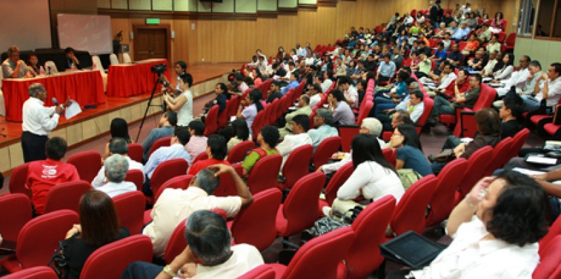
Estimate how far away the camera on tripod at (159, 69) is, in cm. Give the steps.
Endpoints: (150, 70), (166, 66)
Actual size ≈ 25.1 cm
Apparent size = √((166 − 150)² + (70 − 66)²) = 16 px
Focal length ≈ 440 px
Distance = focal length × actual size ÷ apparent size = 440 × 25.1 ÷ 16 = 690.2 cm
